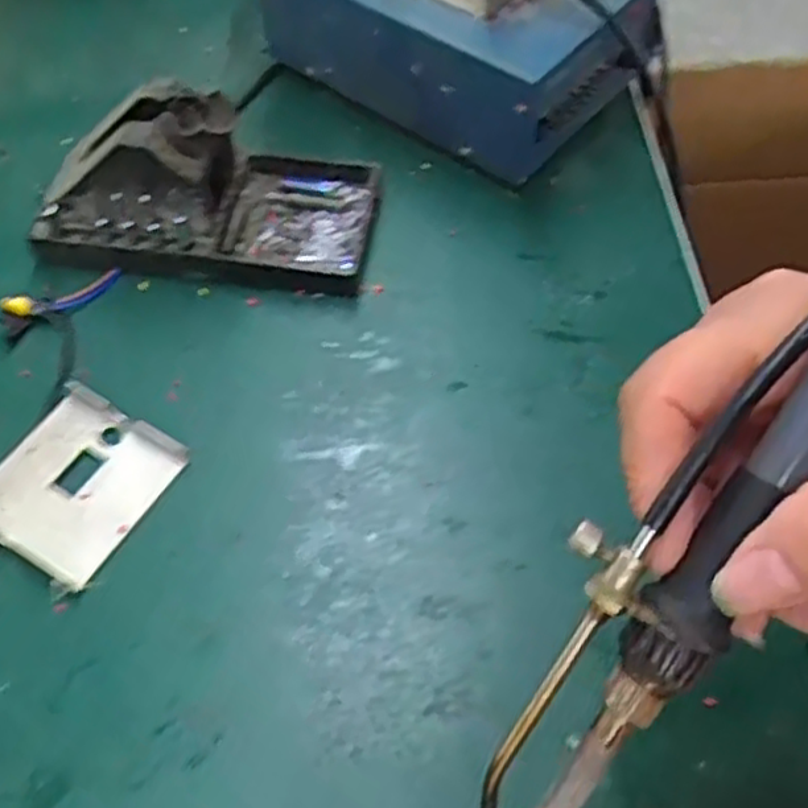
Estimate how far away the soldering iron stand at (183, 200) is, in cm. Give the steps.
Opposite edges: (55, 174), (379, 212)
Real size ≈ 15.6 cm
Size in the image = √((379 − 55)² + (212 − 174)²) = 326 px
Focal length ≈ 860 px
Distance from the camera = focal length × real size / size in the image = 860 × 15.6 / 326 = 41.2 cm
